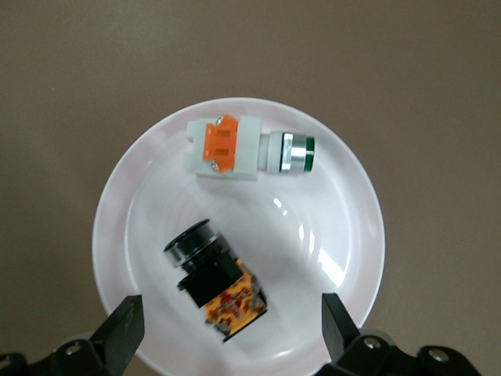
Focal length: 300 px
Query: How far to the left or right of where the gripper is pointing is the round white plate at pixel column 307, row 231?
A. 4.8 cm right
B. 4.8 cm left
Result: A
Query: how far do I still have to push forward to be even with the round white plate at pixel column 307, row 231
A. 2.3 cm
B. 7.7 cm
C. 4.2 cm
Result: C
